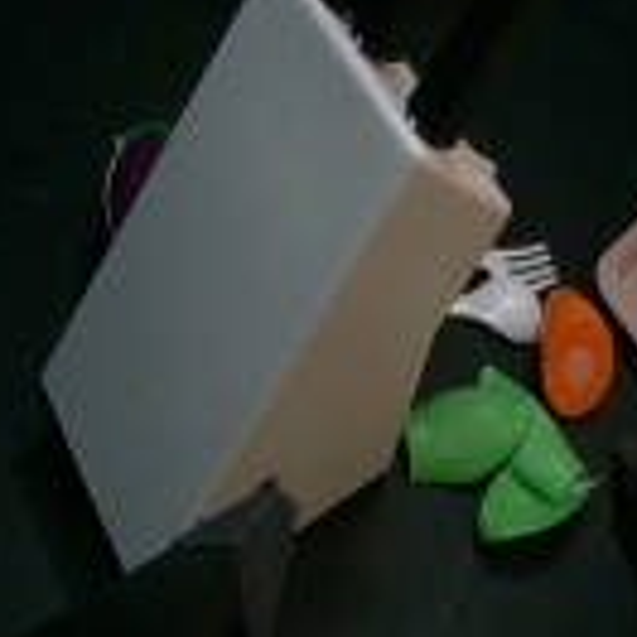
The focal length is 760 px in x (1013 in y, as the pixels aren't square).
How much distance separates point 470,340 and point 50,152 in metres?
0.225

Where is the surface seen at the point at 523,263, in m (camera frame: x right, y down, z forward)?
(0.120, -0.024, 0.432)

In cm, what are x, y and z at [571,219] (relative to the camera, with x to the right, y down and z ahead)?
(16.1, -4.8, 46.8)

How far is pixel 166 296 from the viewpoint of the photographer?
10.74 inches

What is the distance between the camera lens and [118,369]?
28.6 cm

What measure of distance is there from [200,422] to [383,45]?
0.109 metres

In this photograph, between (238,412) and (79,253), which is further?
(79,253)

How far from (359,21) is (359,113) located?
0.090 ft

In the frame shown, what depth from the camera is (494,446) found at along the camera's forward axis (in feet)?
1.142

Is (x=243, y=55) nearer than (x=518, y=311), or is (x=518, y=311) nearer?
(x=243, y=55)

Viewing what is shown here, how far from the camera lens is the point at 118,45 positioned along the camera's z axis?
455 millimetres

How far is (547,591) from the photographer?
332 mm

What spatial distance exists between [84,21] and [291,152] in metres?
0.262

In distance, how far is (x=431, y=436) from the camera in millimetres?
347

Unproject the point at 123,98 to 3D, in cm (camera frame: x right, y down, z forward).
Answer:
(-10.3, -8.8, 43.5)

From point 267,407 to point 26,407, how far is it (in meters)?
0.139

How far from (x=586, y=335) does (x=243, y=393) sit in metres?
0.215

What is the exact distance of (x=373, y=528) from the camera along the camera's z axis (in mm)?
331

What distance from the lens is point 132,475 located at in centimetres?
27.7

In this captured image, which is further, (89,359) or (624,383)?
(624,383)

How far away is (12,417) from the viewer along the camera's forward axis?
0.332 metres
